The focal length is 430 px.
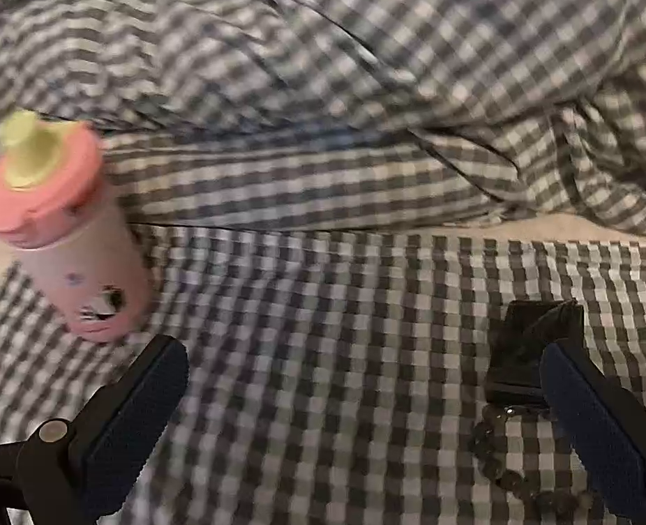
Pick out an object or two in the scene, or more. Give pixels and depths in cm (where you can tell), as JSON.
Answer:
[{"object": "pink sippy bottle", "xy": [58, 229], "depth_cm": 20.0}, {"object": "dark bead bracelet", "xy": [518, 466]}, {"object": "bunched gingham duvet", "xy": [448, 20], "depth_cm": 20.7}]

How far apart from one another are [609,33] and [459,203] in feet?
0.528

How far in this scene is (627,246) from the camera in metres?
0.277

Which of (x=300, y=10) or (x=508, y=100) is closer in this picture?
(x=300, y=10)

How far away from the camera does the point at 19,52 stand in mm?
269

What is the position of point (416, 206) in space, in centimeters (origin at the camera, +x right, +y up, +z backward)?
(6.6, 3.9, -29.9)

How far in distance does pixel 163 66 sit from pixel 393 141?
0.536 ft

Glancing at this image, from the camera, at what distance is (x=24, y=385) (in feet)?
0.806

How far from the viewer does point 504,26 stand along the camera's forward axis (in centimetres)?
20.6

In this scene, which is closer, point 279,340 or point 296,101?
point 296,101

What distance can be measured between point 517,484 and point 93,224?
0.887ft

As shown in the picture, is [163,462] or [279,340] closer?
[163,462]

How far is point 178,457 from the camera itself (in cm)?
21.7

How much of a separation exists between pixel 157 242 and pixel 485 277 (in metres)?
0.248

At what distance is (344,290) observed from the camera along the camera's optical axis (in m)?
0.286

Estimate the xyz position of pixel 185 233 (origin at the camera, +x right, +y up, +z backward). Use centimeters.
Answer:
(-10.7, 2.0, -32.2)

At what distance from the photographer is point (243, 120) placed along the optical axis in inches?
10.38

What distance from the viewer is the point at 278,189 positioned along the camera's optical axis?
29.5 cm
